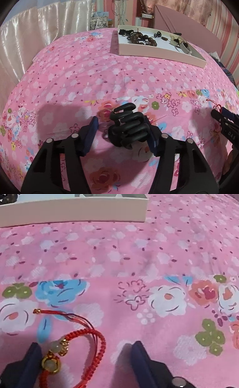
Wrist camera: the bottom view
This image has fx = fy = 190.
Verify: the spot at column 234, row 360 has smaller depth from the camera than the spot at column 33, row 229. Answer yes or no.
Yes.
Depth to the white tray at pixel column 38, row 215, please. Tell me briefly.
Estimated at 21.5 cm.
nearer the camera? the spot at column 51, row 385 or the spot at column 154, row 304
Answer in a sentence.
It's the spot at column 51, row 385.
